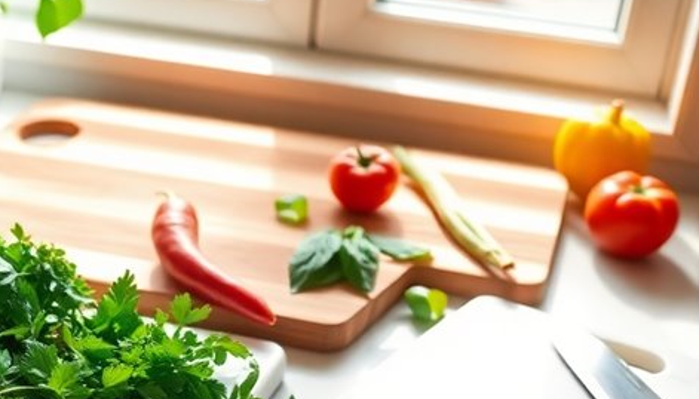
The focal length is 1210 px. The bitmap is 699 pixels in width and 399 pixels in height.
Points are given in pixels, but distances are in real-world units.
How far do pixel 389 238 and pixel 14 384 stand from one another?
516mm

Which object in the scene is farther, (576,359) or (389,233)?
(389,233)

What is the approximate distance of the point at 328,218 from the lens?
1.36m

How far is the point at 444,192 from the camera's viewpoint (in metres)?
1.39

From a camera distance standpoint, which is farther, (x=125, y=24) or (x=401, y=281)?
(x=125, y=24)

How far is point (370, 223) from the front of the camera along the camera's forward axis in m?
1.36

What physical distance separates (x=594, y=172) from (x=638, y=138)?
0.06 metres

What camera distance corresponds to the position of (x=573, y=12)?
1.65 meters

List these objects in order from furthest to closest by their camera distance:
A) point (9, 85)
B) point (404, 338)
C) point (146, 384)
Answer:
point (9, 85)
point (404, 338)
point (146, 384)

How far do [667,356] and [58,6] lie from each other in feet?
2.79

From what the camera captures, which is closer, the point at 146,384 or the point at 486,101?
the point at 146,384

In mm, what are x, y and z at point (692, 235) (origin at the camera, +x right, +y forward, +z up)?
(390, 1449, -43)

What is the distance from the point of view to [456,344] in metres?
1.13

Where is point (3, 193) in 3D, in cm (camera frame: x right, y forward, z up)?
(-39, 135, 1)

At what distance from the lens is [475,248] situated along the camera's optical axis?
1297 millimetres

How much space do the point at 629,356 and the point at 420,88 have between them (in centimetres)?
53

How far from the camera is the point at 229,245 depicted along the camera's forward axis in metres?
1.27

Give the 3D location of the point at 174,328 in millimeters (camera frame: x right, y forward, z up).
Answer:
(-163, 1119, -121)

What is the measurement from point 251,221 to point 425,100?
333mm

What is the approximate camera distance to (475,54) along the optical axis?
163 centimetres

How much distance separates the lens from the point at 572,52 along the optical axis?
1.61 meters

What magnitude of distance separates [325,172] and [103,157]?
0.27m

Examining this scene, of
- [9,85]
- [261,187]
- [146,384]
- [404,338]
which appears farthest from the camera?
[9,85]
